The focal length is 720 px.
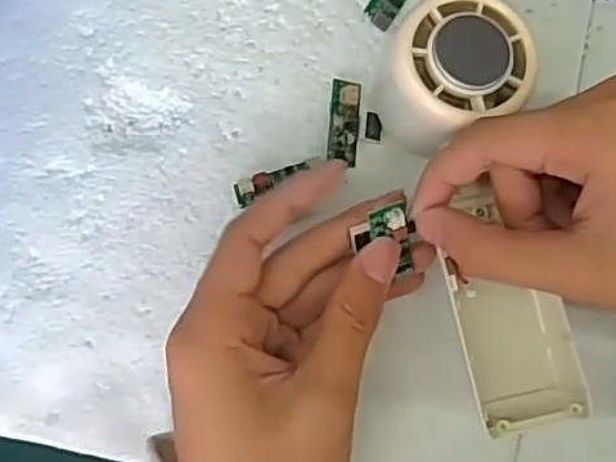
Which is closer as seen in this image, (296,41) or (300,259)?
(300,259)

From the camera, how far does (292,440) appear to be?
24.8cm

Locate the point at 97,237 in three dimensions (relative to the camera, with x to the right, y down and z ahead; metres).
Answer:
(-0.091, 0.002, 0.320)

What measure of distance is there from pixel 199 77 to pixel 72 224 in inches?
3.34

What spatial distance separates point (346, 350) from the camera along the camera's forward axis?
259 millimetres

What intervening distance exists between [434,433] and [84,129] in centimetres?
20.3

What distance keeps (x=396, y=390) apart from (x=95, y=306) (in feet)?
0.441

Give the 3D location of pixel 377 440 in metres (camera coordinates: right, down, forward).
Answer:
(0.030, 0.088, 0.315)

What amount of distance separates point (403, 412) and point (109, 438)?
12.5 centimetres

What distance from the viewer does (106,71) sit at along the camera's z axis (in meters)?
0.323

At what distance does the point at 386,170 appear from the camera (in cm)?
31.5

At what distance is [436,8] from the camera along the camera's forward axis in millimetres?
267

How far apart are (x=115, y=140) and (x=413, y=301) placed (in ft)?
0.495

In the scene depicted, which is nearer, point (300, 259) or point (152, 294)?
point (300, 259)

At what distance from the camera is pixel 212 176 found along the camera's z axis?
0.320m

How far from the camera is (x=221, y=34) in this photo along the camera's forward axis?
1.061ft

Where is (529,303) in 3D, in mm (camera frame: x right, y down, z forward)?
(87, 28, 281)

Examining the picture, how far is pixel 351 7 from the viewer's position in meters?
0.322

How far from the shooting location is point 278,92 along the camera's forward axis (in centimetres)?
32.1

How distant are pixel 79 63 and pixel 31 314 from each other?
0.111 metres

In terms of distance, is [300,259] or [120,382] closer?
[300,259]
